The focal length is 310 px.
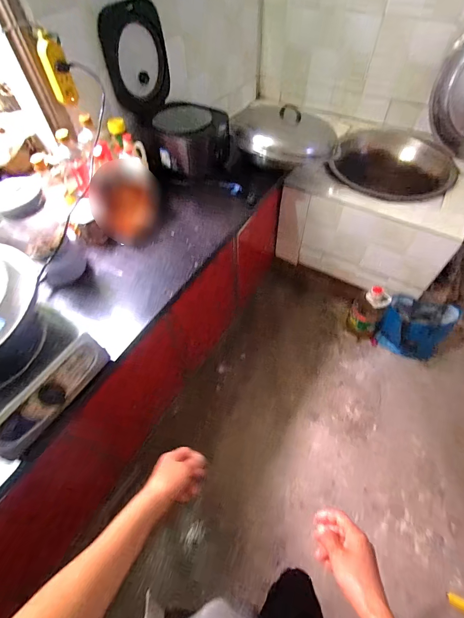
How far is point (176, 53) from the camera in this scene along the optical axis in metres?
1.172

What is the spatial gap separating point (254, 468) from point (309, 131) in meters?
1.301

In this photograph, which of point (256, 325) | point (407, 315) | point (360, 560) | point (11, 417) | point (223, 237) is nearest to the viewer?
point (360, 560)

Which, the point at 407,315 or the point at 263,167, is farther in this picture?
the point at 407,315

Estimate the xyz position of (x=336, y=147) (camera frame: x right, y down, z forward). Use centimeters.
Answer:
(39.5, -60.7, 116.5)

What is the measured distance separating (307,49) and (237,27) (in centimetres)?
34.0

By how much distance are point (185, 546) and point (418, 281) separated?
1363mm

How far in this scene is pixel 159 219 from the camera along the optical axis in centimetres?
107.4

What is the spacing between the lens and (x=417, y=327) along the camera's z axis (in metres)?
1.373

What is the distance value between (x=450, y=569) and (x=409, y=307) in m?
0.939

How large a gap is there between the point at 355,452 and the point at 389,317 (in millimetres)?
617

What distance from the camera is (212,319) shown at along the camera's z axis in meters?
1.341

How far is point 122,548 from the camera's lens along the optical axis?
407 millimetres

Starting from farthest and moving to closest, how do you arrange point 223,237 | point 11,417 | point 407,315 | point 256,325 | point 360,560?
1. point 256,325
2. point 407,315
3. point 223,237
4. point 11,417
5. point 360,560

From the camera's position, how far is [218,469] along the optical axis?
1.228 meters

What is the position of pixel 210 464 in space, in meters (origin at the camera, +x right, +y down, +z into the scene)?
(-0.087, 0.628, 1.249)

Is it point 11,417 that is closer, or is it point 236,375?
point 11,417

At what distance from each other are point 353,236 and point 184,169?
751mm

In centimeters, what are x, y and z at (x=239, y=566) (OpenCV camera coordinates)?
(2.6, 84.3, 101.4)

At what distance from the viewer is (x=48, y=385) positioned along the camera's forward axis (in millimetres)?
634

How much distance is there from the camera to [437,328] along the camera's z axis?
1346 millimetres

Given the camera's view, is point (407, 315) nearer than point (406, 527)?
No

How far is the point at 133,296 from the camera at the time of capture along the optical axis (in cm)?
89.3
